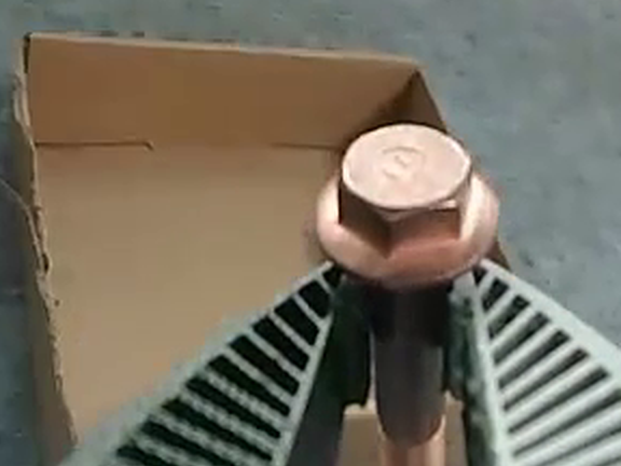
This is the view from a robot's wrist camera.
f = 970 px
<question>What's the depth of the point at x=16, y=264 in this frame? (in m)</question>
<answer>Roughly 0.338 m.</answer>
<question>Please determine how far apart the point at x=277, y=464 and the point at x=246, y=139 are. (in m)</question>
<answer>Roughly 0.311 m.</answer>
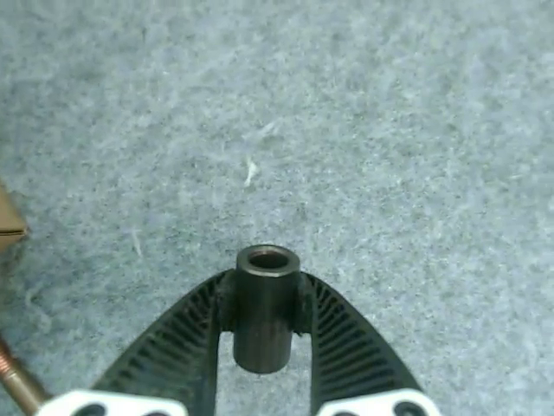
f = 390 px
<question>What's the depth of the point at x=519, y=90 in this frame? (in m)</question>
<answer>Roughly 0.162 m.</answer>
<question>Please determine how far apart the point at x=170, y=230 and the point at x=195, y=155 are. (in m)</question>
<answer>Roughly 0.034 m.</answer>
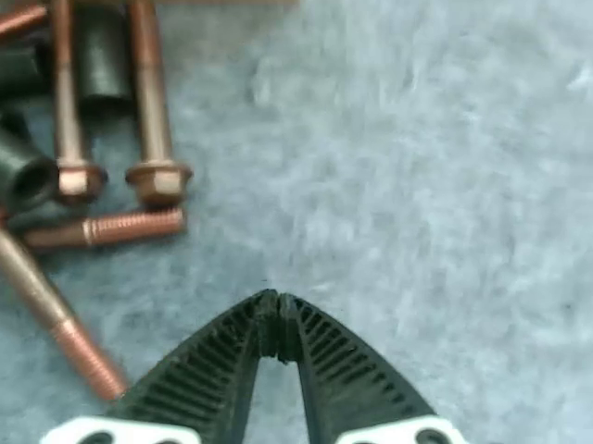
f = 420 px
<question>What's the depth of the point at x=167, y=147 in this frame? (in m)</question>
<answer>Roughly 0.138 m.</answer>
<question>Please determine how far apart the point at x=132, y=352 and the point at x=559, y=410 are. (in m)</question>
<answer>Roughly 0.137 m.</answer>
